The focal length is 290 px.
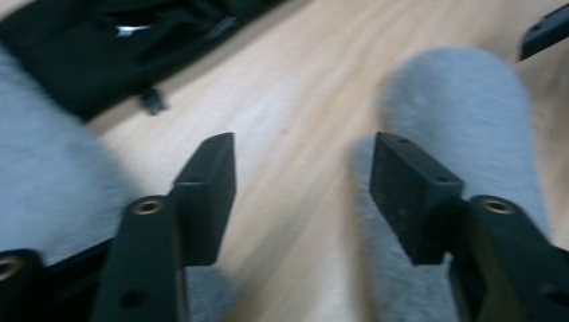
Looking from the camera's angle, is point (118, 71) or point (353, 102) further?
point (353, 102)

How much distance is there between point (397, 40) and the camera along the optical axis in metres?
0.212

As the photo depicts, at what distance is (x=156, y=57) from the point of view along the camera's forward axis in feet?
0.559

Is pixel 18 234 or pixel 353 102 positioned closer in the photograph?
pixel 18 234

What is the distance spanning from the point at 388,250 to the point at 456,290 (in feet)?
0.226

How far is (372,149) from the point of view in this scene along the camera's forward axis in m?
0.172

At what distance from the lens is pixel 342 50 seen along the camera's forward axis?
202 millimetres

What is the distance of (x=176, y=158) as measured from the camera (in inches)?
6.25

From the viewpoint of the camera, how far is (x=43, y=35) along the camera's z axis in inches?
6.49

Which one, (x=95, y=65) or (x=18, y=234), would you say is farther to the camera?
(x=95, y=65)

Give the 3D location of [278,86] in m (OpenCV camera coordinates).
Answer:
(-0.004, -0.047, 0.185)

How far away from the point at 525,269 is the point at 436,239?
2.6 cm

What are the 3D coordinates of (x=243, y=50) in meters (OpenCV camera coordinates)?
(-0.027, -0.074, 0.194)

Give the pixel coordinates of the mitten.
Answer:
[463,114]

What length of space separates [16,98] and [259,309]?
151mm

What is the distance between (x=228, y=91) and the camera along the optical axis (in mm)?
179

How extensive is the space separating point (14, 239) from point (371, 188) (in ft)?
0.466

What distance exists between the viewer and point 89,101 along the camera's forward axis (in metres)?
0.152
